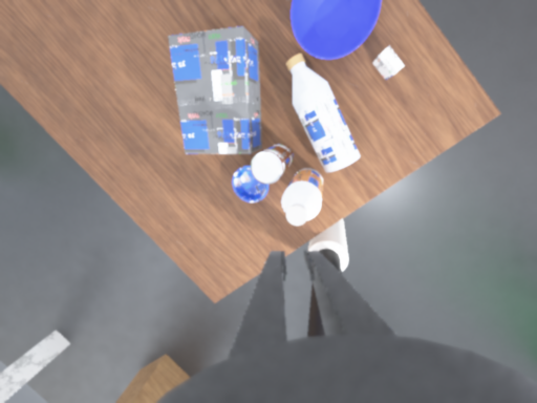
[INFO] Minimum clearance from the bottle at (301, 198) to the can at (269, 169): 2.2 cm
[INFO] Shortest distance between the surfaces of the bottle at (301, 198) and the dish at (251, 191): 4.8 cm
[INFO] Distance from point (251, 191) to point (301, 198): 20.6 cm
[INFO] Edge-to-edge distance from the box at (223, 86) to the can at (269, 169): 1.8 cm
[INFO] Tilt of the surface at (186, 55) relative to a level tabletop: 0°
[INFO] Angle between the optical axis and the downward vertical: 24°
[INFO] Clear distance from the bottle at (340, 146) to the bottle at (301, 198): 1.7 cm
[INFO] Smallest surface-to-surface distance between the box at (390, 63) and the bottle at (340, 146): 8.0 cm
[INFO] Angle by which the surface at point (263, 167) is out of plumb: 90°
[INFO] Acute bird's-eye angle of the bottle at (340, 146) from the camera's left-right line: 61°
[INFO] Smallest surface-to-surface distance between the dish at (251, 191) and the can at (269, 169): 1.9 cm
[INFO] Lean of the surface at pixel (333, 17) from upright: 90°
